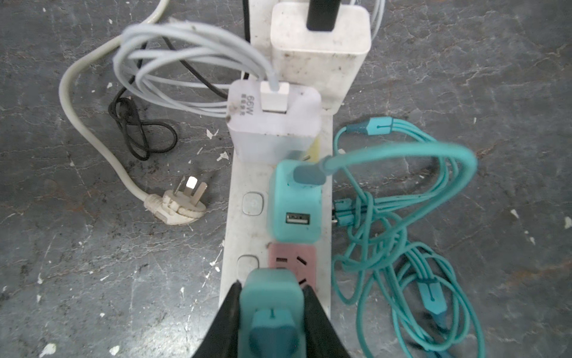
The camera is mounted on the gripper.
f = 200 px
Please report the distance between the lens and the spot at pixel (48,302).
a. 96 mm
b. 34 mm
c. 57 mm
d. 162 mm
d.
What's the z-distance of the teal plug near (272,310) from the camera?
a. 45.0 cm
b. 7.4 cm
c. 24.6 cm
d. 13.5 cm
b.
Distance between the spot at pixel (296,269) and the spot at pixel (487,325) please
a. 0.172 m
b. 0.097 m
a.
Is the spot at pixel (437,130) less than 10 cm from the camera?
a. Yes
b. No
b.
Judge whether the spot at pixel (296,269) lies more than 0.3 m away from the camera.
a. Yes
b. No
b.
